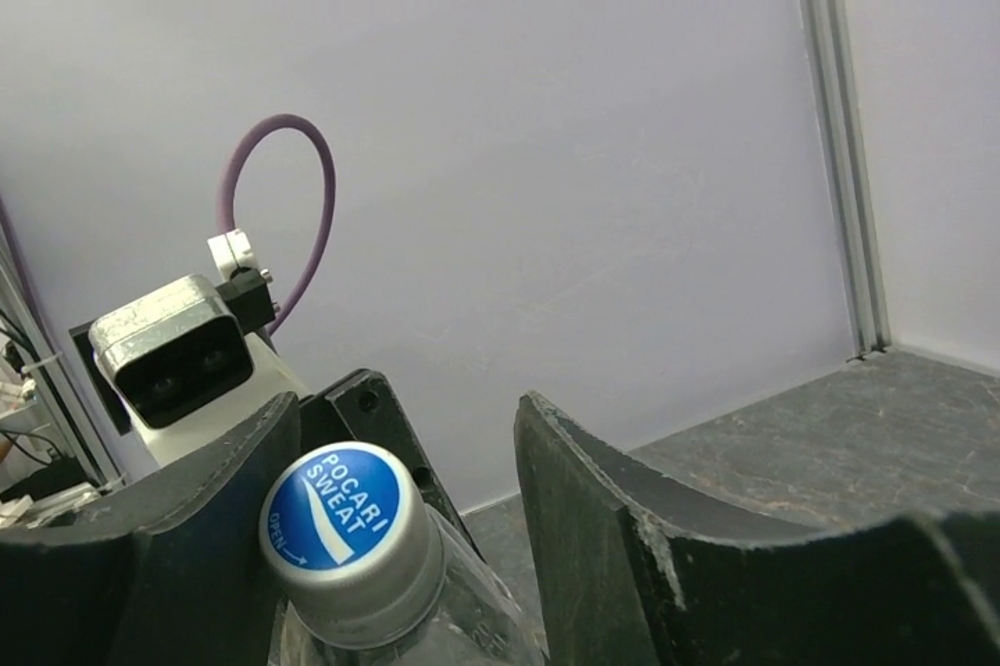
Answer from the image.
Q1. so is the bottle within 12 centimetres of the fingertips in a straight line or what? Yes or no?
A1. Yes.

Q2. Given the location of the bottle located at (397, 597), what camera-frame translation (left/right, up/down, forward/back) would bring the white cap located at (349, 537) to it? [centimeters] Use signs: + is left and down and forward.
A2. (-0.8, 1.0, 0.0)

